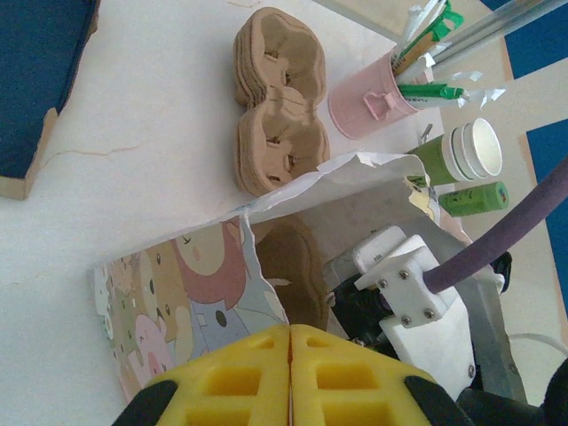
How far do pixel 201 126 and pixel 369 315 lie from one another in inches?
12.67

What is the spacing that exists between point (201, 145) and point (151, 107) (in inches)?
2.52

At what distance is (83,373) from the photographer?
28.3cm

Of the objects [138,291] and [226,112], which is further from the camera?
[226,112]

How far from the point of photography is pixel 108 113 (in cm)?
33.4

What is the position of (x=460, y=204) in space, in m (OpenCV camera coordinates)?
(0.323, -0.015, 0.638)

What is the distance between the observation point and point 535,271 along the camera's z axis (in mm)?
668

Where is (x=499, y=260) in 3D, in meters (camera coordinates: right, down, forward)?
(0.316, 0.071, 0.510)

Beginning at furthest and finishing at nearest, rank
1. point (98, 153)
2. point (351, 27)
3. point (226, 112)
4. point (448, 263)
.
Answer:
point (351, 27) > point (226, 112) > point (98, 153) > point (448, 263)

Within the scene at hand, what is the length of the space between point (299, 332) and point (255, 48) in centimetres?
34.2

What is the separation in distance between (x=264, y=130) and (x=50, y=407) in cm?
31.3

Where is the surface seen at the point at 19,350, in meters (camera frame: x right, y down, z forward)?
(-0.200, 0.104, 0.262)

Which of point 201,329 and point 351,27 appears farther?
point 351,27

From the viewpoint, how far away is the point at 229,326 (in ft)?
0.399

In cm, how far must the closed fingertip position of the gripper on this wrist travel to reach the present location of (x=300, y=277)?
14.0

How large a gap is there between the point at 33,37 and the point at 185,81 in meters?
0.141

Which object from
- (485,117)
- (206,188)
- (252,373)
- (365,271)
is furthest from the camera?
(485,117)

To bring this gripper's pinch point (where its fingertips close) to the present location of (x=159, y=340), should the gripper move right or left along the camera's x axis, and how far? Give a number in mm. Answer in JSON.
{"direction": "left", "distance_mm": 67}

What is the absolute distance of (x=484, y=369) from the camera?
181 millimetres

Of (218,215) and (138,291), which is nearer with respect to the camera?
(138,291)

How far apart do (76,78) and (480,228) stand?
2.487 ft

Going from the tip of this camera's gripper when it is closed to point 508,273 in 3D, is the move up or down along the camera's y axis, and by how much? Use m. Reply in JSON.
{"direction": "down", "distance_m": 0.058}

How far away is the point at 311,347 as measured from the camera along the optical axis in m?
0.078

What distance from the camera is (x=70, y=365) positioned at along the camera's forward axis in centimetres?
27.9

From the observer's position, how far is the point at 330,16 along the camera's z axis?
57.9cm

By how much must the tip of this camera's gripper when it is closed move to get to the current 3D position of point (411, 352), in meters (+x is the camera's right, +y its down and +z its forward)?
(0.044, 0.015, 0.030)

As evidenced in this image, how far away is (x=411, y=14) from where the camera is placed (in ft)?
1.203
